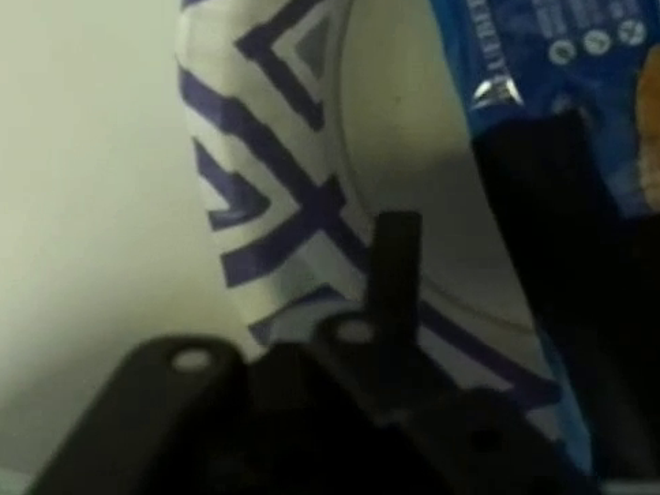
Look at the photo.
1. How much farther off is point (87, 261) than point (547, 355)?
0.032 metres
2. Compute the depth of the spot @ (551, 10) in camera coordinates.
0.164 metres
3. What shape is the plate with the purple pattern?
Round, with a raised rim
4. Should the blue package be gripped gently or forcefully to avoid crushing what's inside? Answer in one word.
Gently
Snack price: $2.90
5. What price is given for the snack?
The snack price is given as $2.90.
6. Distance from camera: which is greater, point (588, 115) or point (405, 387)?
Point (588, 115)
7. Point (443, 47) or point (122, 472): which one is nearer the camera?
Point (122, 472)
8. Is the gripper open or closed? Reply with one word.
Open
